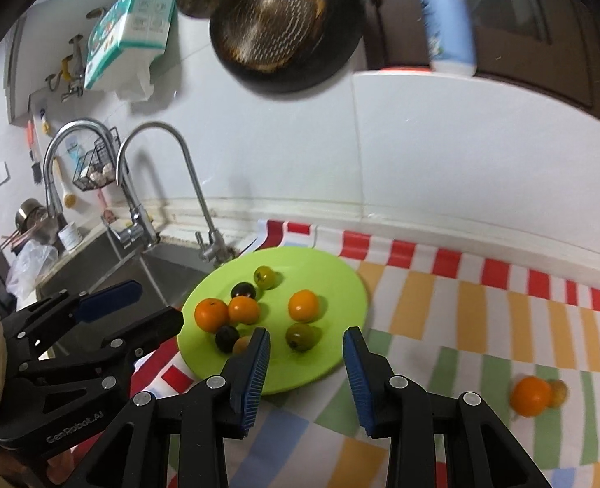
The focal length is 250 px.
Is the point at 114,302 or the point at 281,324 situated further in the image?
the point at 281,324

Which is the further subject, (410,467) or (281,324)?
(281,324)

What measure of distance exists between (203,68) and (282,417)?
0.498 meters

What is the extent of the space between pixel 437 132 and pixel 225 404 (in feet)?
1.056

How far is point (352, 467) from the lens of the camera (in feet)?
0.436

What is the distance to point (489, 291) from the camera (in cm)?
25.1

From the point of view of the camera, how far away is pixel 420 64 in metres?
0.258

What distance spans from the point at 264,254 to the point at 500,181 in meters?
0.337

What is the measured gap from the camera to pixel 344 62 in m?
0.245

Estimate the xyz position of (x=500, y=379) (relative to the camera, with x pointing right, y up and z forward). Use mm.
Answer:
(190, -123, 157)

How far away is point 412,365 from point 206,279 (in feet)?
0.911

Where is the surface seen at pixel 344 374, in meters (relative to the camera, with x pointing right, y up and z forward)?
(0.041, -0.119, 0.209)

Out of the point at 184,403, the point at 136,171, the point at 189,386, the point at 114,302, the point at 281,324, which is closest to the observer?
the point at 184,403

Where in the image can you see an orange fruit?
[531,396]

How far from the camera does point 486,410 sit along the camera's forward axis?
1.90 inches

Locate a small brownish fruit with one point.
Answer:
(557, 392)

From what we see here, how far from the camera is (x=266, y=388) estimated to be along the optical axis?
7.50 inches

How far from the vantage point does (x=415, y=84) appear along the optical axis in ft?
0.756

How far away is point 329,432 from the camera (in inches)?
6.37
